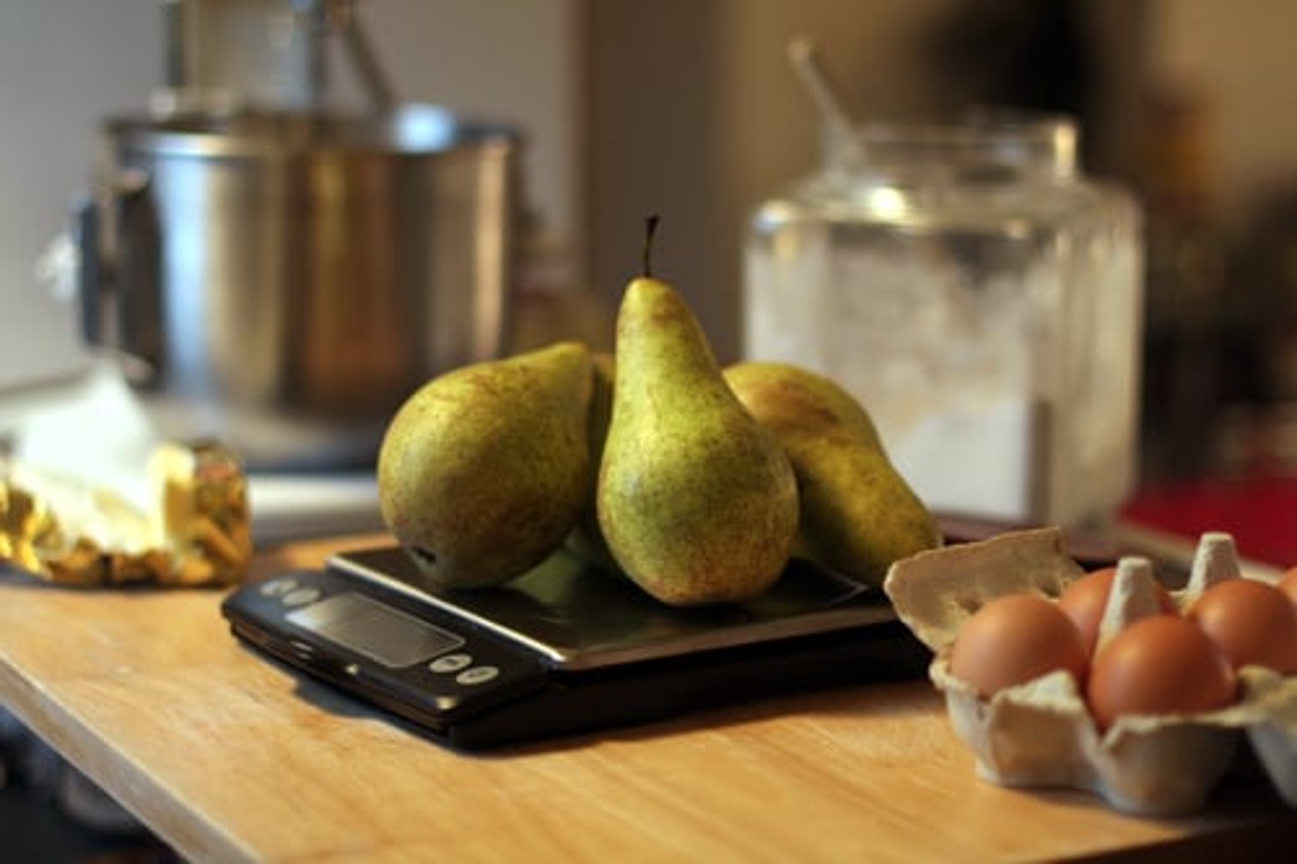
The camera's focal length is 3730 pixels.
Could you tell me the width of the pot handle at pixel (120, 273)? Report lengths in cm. ~3.6 centimetres
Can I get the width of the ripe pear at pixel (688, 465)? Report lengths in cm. ~6.3 centimetres
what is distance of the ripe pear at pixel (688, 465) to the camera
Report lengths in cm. ~125.3 centimetres
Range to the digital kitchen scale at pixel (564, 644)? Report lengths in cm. ~124.5 centimetres
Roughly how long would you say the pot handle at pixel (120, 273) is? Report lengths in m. ~0.094 metres
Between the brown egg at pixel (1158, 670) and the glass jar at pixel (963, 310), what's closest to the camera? the brown egg
